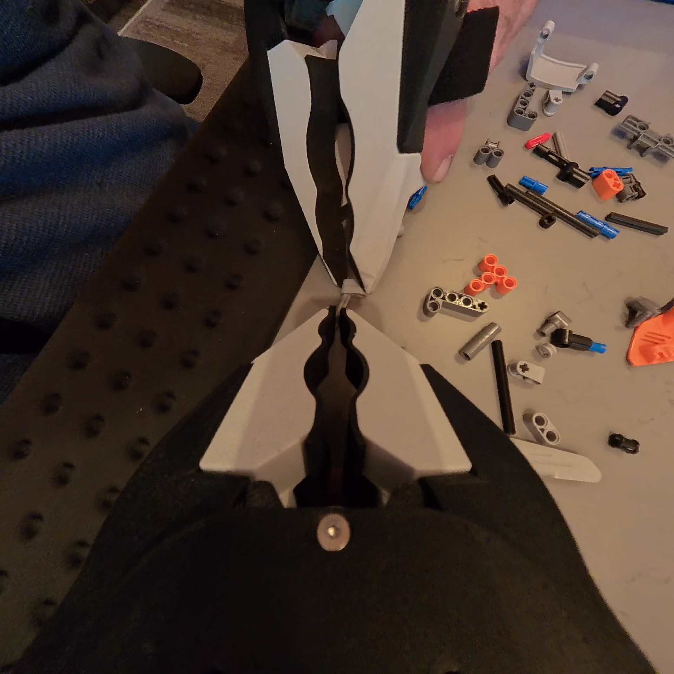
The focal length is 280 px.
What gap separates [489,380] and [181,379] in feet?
0.500

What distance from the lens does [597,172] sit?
0.568 feet

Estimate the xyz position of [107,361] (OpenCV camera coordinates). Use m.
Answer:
(-0.108, 0.012, 0.133)

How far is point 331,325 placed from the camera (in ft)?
0.405

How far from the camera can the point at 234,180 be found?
0.519ft

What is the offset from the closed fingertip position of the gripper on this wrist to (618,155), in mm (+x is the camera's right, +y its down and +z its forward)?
(179, -101, 28)

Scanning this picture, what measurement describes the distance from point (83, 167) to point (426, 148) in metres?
0.186

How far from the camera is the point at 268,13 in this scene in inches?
4.31

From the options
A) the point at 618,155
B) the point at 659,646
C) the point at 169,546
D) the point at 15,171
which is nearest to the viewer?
the point at 169,546

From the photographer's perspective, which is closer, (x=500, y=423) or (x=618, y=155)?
(x=500, y=423)

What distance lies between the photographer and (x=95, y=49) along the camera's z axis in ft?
0.570

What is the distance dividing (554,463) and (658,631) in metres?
0.075

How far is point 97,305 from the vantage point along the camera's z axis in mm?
141

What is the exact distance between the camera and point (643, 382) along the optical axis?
0.145m

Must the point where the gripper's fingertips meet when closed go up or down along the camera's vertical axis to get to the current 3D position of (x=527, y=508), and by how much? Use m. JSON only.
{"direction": "down", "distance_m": 0.049}

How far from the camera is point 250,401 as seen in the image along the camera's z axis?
80 mm

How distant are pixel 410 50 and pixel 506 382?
138mm

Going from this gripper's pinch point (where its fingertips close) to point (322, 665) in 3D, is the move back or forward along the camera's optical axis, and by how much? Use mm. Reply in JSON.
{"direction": "back", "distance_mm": 116}

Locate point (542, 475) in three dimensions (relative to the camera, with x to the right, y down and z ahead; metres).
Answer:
(0.098, 0.066, 0.134)

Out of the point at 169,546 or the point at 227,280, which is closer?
the point at 169,546

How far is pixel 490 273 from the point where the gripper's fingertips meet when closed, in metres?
0.085

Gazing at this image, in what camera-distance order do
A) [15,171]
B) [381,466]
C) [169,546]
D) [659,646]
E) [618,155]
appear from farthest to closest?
[618,155]
[15,171]
[659,646]
[381,466]
[169,546]

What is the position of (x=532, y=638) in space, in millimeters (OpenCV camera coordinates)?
(27, 41, 39)

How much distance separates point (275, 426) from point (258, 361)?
28mm

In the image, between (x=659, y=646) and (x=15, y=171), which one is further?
(x=15, y=171)

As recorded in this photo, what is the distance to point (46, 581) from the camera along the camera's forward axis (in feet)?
0.362

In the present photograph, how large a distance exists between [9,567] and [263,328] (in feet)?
0.447
